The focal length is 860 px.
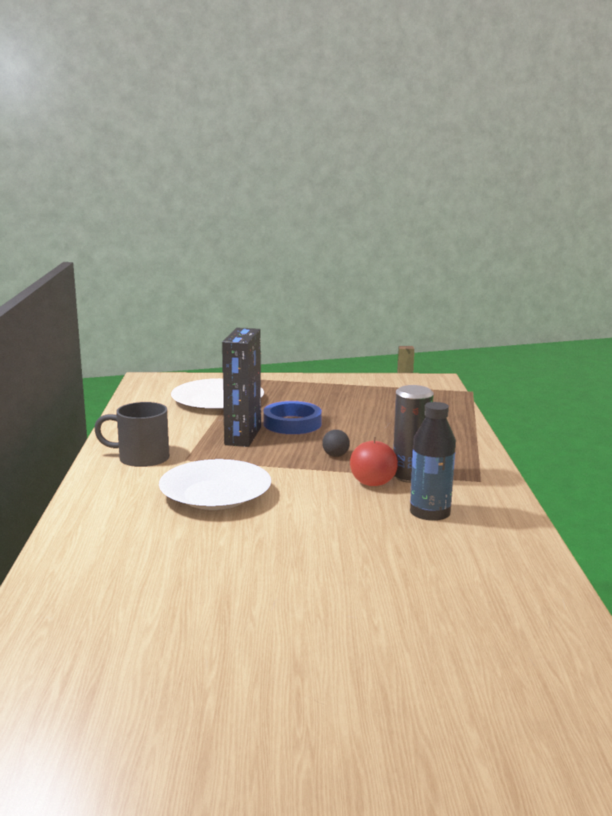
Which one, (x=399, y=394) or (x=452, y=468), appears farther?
(x=399, y=394)

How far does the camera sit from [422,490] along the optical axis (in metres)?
1.116

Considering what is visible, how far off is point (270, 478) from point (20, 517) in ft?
1.391

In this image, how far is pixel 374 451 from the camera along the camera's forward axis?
3.931 ft

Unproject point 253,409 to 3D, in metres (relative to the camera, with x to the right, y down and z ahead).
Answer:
(-0.084, 0.002, 1.368)

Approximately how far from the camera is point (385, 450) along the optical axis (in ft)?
3.947

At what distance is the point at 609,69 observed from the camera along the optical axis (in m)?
4.683

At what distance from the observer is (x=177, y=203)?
4.229m

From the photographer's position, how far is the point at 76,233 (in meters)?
4.132

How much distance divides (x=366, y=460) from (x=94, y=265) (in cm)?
330.6

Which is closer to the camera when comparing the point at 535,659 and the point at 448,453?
the point at 535,659

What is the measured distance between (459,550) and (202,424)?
562 mm

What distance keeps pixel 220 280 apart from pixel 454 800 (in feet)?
12.818

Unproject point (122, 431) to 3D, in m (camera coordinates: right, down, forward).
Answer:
(-0.272, 0.035, 1.273)

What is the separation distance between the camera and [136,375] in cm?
171.1

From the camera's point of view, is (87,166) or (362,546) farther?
(87,166)

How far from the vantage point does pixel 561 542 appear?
3.524ft
